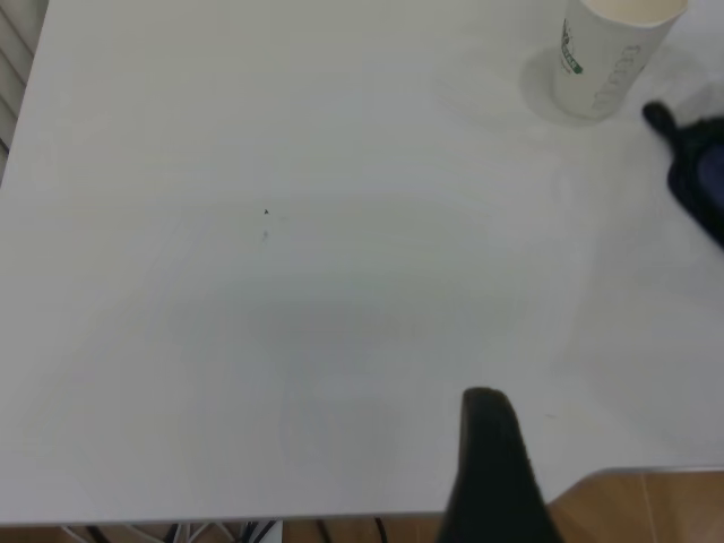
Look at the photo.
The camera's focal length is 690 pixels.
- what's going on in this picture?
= a mostly empty white table seen from above, with a white paper cup and a dark object with a loop near the right edge, a dark gripper finger at the bottom, and some cables and wood-look flooring below.
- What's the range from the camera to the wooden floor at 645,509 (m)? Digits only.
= 1.207
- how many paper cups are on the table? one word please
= one
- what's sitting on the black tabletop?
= the tabletop is white, with a paper cup and a dark looped item on it
